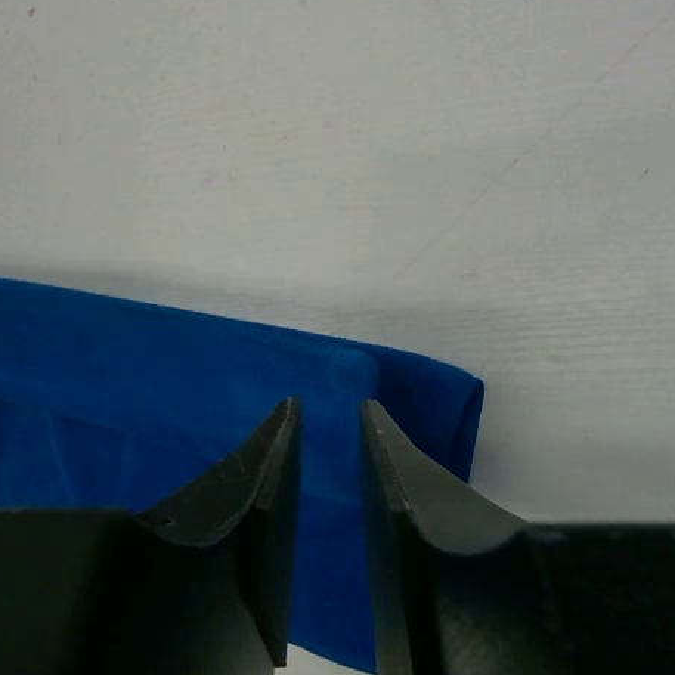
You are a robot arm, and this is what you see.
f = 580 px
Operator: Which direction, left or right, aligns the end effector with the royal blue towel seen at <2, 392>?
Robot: Going by the photo, left.
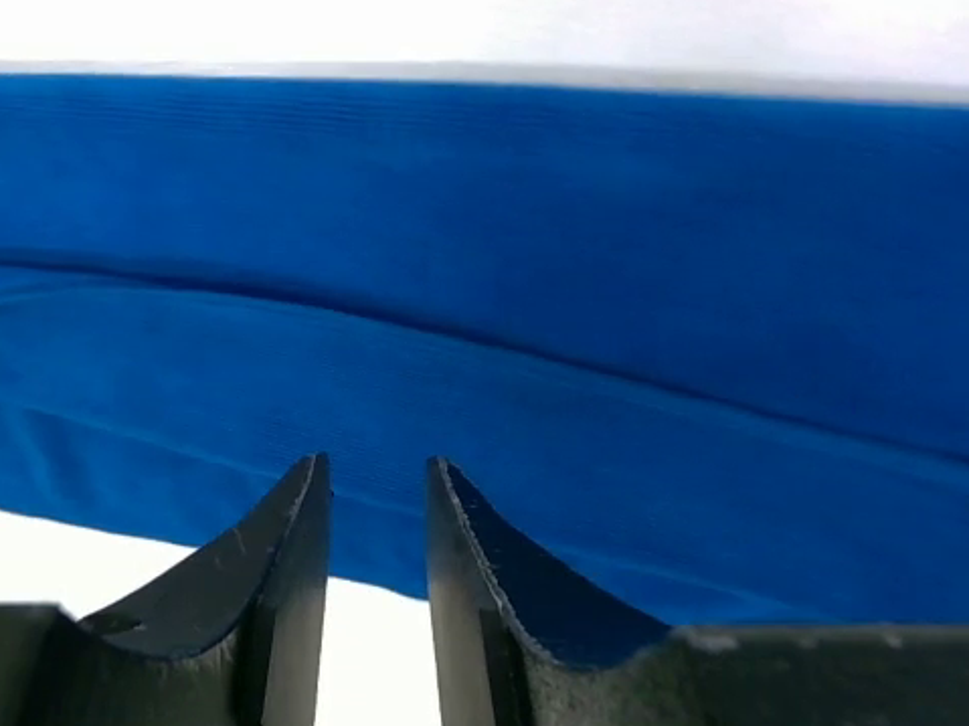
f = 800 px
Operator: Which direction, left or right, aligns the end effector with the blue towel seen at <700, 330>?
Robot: Going by the photo, right.
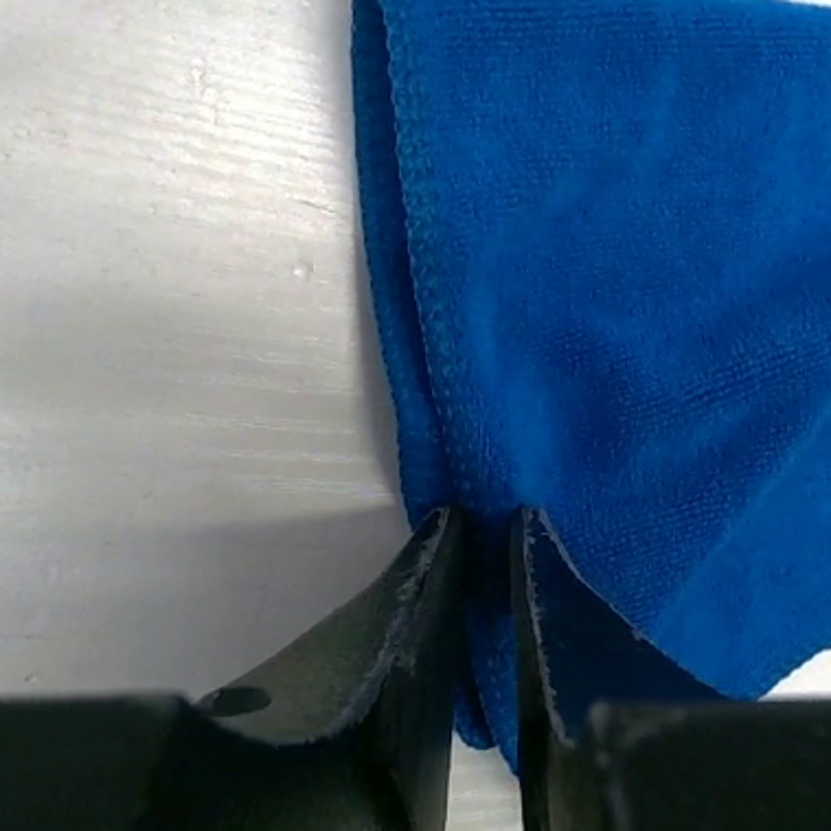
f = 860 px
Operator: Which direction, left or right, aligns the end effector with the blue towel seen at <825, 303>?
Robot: Going by the photo, right.
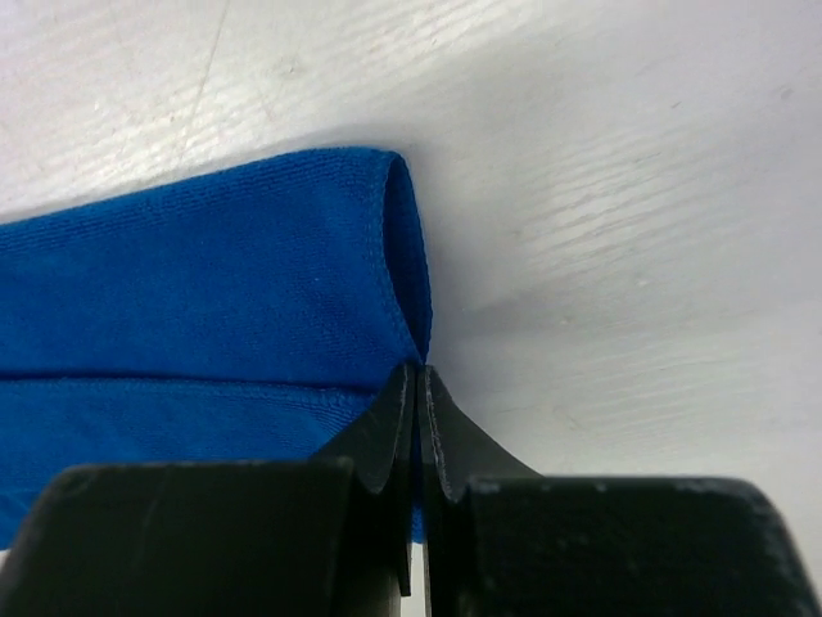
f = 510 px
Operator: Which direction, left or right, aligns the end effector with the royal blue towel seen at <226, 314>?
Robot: Going by the photo, left.
